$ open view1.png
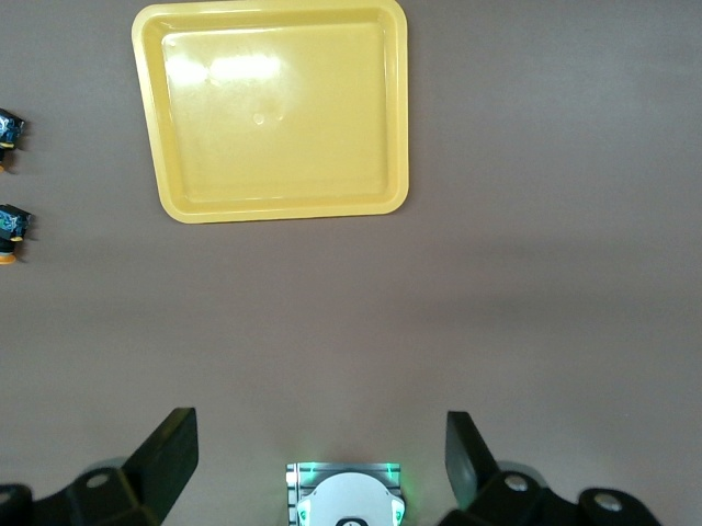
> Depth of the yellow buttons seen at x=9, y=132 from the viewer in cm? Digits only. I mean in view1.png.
54.3
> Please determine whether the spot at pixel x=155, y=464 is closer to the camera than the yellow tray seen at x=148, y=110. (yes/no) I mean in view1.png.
Yes.
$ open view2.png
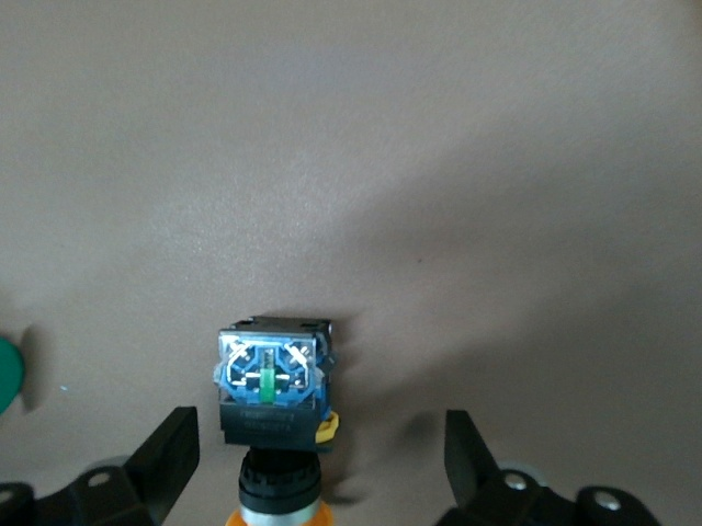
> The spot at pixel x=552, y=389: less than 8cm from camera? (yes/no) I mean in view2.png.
No.
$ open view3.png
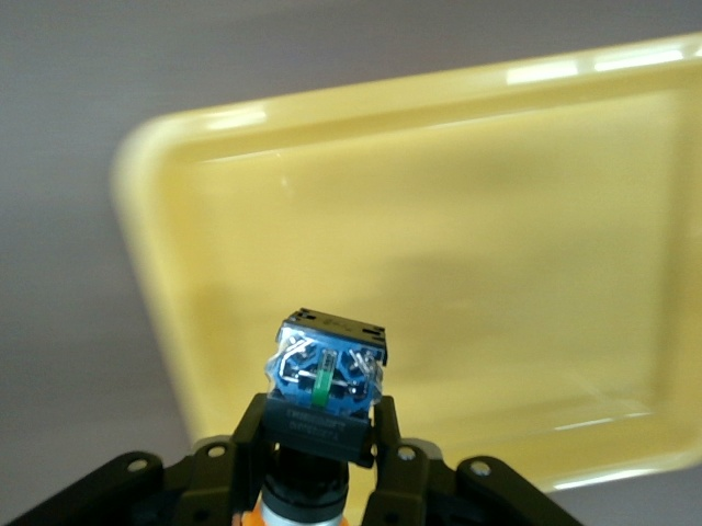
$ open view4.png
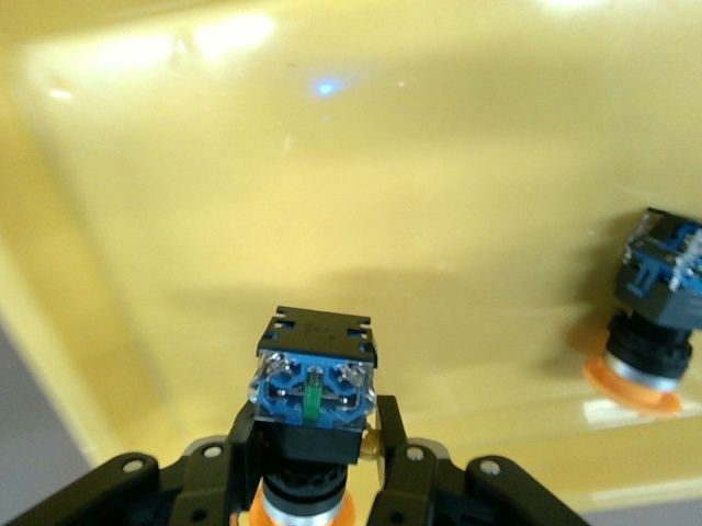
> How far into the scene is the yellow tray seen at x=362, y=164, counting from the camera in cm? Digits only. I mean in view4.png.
16.3
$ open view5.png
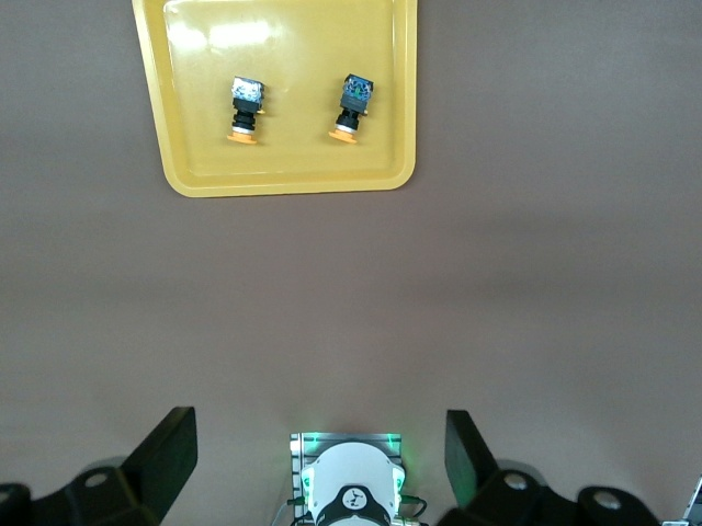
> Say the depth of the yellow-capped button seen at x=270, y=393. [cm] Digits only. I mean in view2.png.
13.7
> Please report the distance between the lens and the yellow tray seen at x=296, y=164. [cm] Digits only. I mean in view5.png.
58.8
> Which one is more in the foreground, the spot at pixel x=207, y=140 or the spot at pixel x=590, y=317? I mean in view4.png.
spot at pixel x=207, y=140
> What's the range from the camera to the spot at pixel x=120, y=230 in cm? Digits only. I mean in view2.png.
16.8
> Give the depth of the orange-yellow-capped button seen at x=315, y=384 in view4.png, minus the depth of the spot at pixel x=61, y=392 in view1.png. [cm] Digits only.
-55.2
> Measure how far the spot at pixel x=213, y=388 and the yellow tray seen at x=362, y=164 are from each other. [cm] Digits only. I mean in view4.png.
12.8
